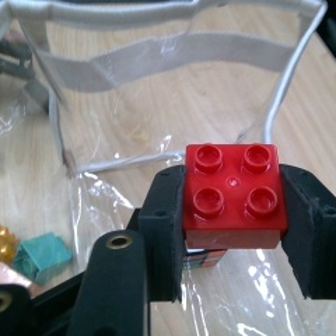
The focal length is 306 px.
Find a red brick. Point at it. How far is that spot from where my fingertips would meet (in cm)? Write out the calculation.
Where the fingertips would meet: pixel (231, 186), depth ≈ 11.2 cm
Red brick: pixel (233, 196), depth ≈ 9.5 cm
Ahead = object depth - fingertip depth = 9.5 - 11.2 = -1.7 cm
Right of the fingertips ≈ -0.1 cm
Down from the fingertips ≈ 0.2 cm
Distance = √(ahead² + right² + down²) = √((-1.7)² + (-0.1)² + 0.2²) = 1.7 cm
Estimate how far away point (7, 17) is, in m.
0.13
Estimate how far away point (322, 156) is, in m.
0.39
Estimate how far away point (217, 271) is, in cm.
29.7
